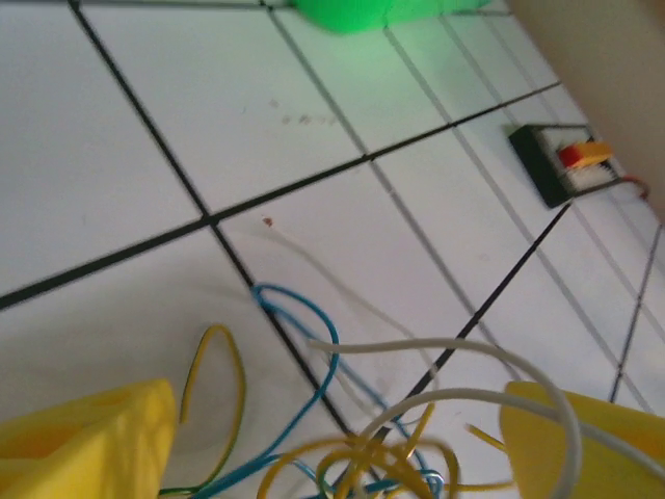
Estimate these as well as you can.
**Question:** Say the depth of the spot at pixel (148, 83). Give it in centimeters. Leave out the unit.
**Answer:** 15.8

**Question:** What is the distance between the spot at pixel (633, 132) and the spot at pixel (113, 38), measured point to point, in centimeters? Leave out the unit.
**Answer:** 58.0

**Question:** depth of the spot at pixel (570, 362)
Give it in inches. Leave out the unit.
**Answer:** 9.6

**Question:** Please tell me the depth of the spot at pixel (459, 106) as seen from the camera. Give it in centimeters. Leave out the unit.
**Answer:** 30.2

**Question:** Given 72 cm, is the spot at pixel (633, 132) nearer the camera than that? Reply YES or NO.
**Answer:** YES.

